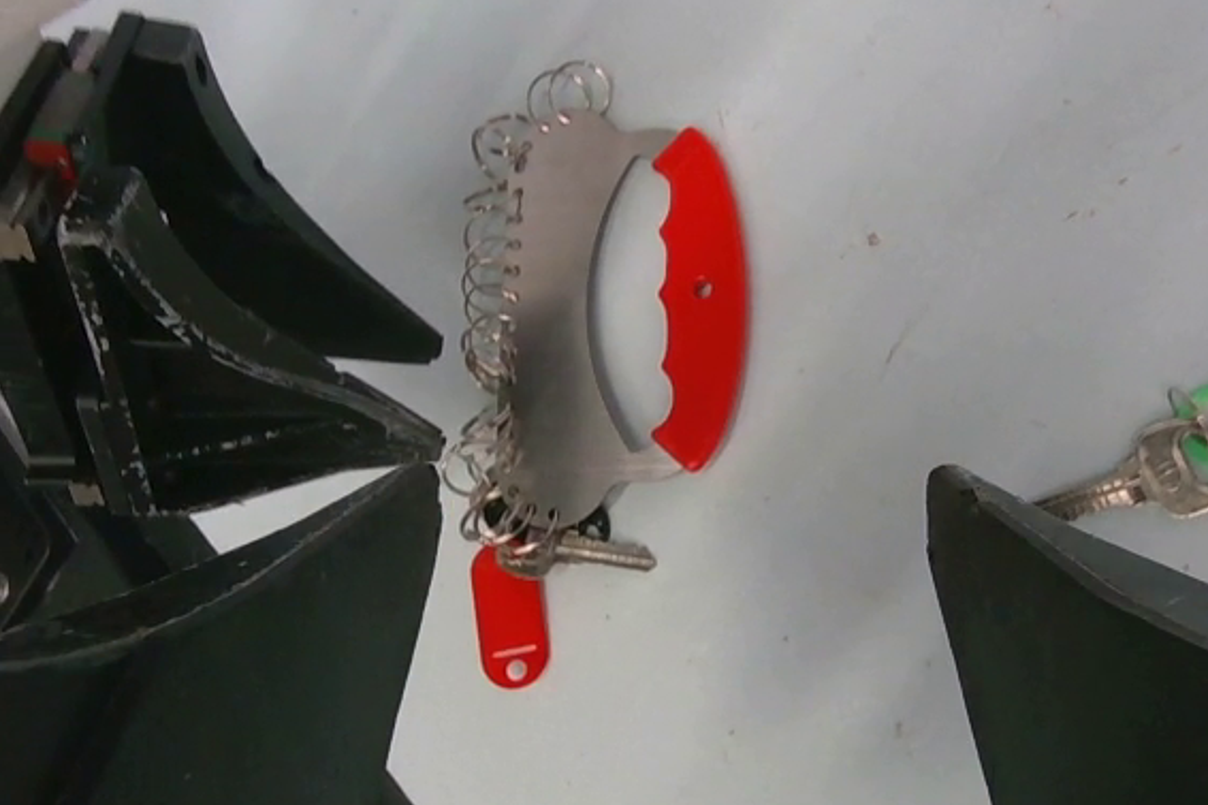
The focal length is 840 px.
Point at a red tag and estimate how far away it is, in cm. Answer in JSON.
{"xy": [509, 603], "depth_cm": 28.1}
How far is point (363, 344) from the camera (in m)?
0.275
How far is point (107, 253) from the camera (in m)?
0.167
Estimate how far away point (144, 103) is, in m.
0.208
